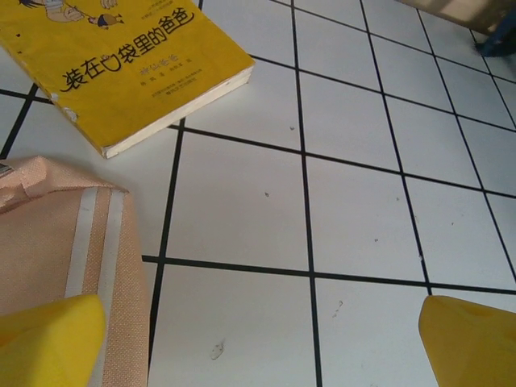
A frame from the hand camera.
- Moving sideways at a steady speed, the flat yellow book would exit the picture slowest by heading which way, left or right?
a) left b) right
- b)
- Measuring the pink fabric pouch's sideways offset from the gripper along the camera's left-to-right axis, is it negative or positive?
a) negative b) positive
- a)
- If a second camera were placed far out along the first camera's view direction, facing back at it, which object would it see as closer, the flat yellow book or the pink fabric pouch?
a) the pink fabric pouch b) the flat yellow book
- b)
